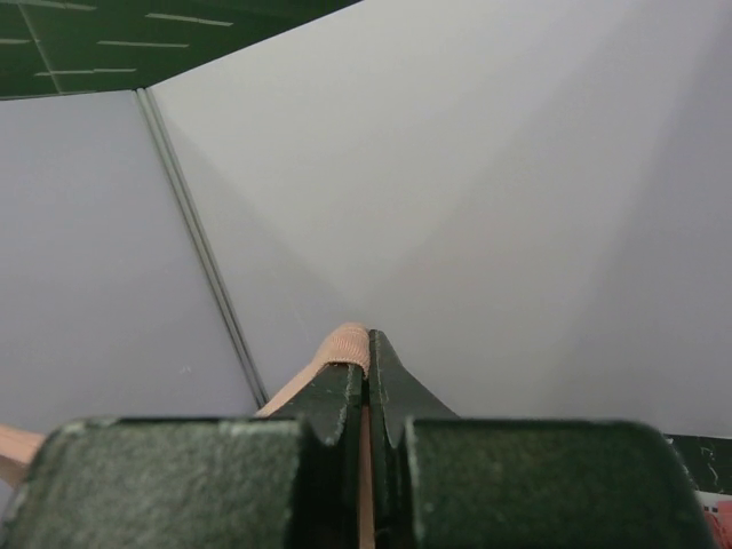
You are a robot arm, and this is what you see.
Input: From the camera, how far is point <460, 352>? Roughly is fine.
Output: 1013 mm.
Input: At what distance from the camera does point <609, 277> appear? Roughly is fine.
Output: 818 mm.
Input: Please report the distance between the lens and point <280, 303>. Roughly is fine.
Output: 1165 mm.
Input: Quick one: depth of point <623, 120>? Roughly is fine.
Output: 706 mm.
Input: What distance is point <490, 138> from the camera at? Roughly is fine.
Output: 796 mm.
